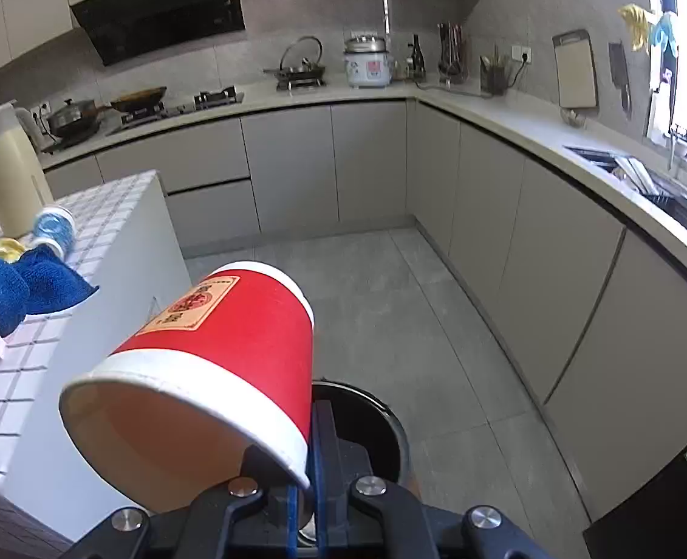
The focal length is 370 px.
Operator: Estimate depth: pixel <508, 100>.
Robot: Estimated at 1.6 m.
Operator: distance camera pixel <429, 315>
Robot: I'd estimate 1.6 m.
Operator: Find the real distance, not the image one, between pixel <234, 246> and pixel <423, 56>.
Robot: It comes to 1.6 m.
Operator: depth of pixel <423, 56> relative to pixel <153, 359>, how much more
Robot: About 1.9 m further away.
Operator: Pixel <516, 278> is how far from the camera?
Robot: 1.2 m.
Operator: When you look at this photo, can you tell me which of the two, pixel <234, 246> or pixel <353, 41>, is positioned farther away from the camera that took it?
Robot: That's pixel <234, 246>.
